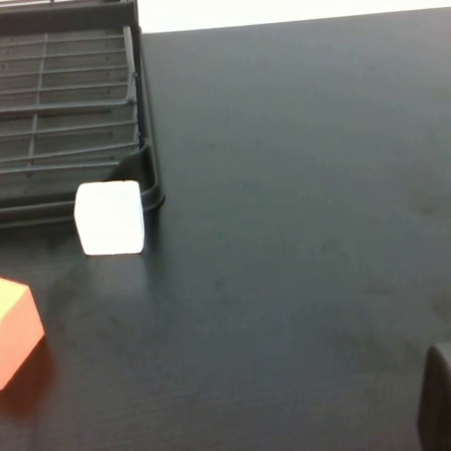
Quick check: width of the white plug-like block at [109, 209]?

0.041 m

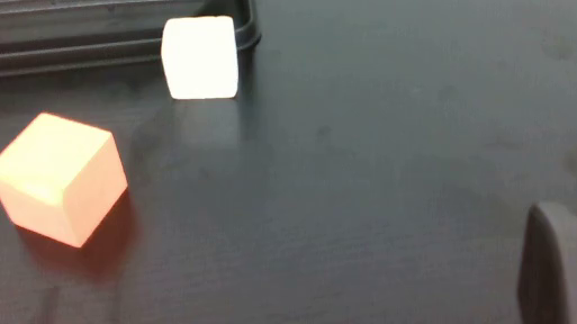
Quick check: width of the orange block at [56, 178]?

0.052 m

